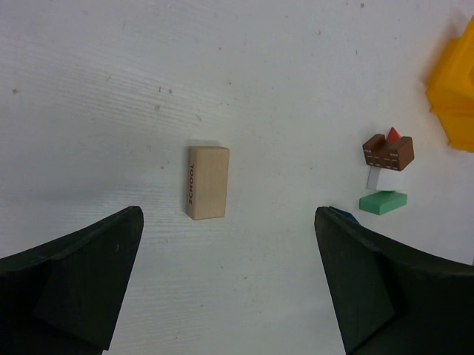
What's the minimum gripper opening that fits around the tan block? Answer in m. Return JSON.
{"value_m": 0.032}
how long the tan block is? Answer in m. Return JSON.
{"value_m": 0.059}
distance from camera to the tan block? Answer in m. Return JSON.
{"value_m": 0.234}
